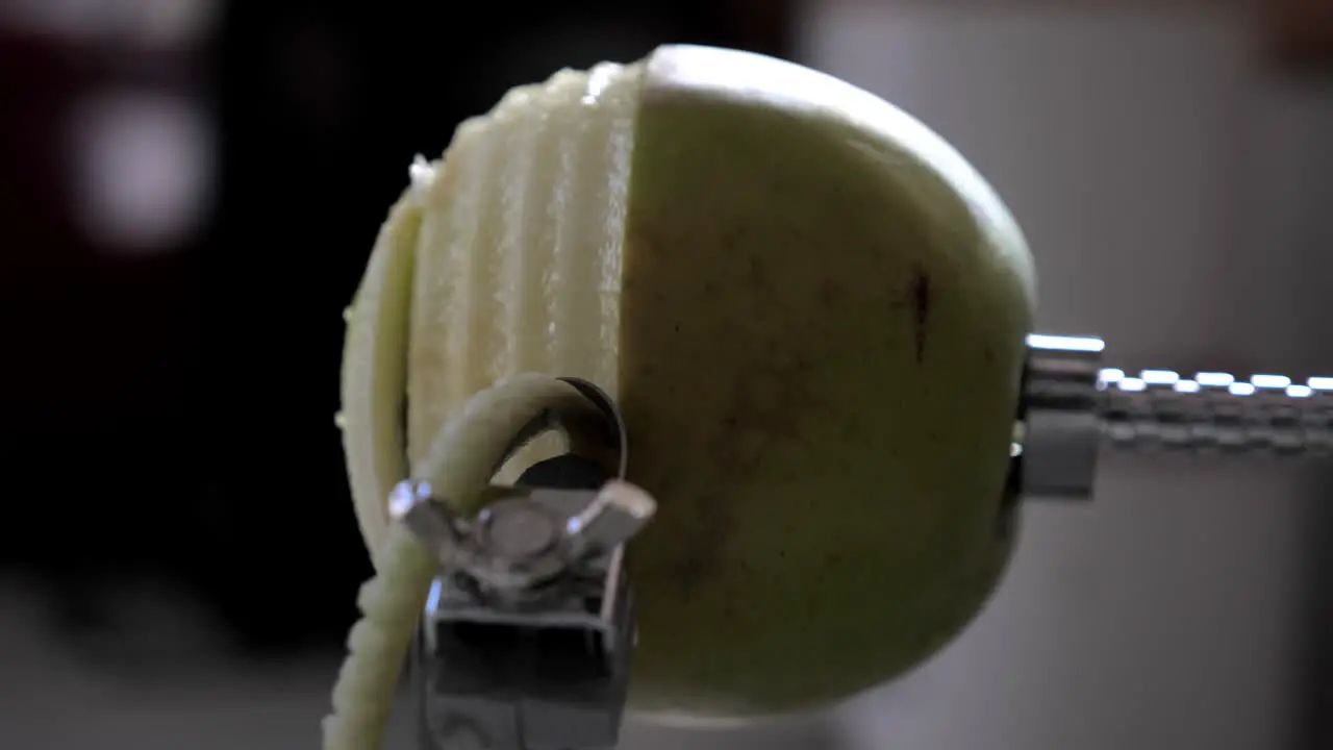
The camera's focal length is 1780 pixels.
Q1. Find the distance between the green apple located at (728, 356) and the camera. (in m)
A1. 0.198 m

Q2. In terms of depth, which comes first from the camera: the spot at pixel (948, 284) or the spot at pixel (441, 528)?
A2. the spot at pixel (441, 528)

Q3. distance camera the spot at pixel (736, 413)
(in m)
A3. 0.198 m

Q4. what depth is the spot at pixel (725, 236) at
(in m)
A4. 0.198 m

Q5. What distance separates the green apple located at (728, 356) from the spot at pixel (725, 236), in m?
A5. 0.013 m

